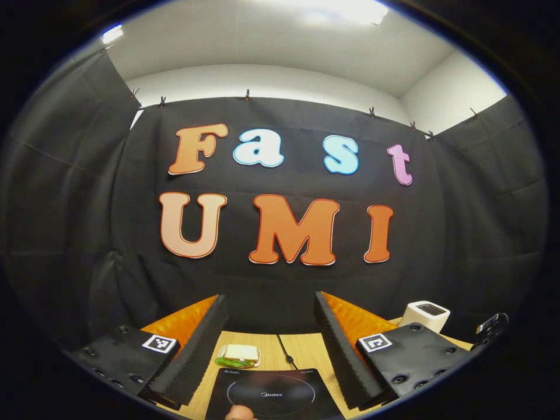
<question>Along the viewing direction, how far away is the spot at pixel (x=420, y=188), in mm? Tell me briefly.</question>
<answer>The distance between the lens and the spot at pixel (x=420, y=188) is 816 mm.</answer>
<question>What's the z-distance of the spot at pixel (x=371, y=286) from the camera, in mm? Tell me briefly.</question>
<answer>The distance between the lens and the spot at pixel (x=371, y=286) is 696 mm.</answer>
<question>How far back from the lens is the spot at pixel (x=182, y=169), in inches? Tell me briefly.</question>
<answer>Relative to the camera, the spot at pixel (x=182, y=169) sits at a depth of 28.7 in.</answer>
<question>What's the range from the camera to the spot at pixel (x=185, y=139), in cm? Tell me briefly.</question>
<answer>From where the picture was taken, the spot at pixel (x=185, y=139) is about 77.3 cm away.</answer>
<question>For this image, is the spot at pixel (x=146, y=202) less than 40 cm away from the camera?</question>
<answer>no</answer>
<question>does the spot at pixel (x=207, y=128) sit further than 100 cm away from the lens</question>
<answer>no</answer>
